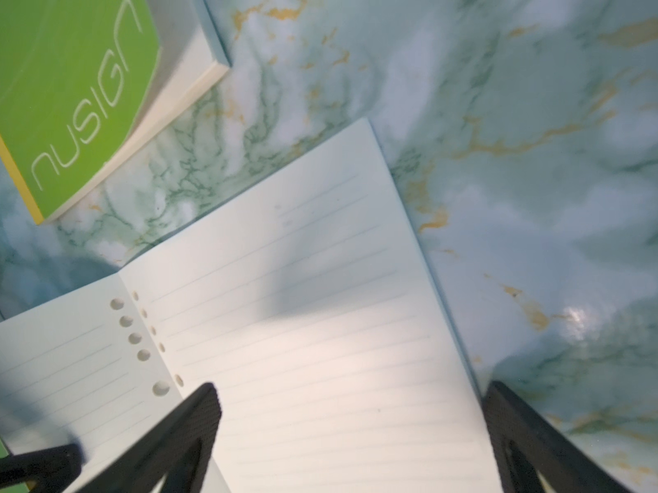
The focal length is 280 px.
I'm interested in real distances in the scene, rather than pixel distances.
range pixel (431, 38) to pixel (475, 329)	8.6 centimetres
pixel (300, 308) vs pixel (621, 26) nearer	Pixel (621, 26)
pixel (367, 307) → pixel (300, 308) length	2.8 centimetres
pixel (475, 329) range from camera	9.2 centimetres
Euclidean distance pixel (353, 385) to pixel (621, 26)	13.1 centimetres
which nearer pixel (367, 307) or pixel (68, 95)	Pixel (367, 307)
pixel (353, 385) depth estimate	11.4 centimetres
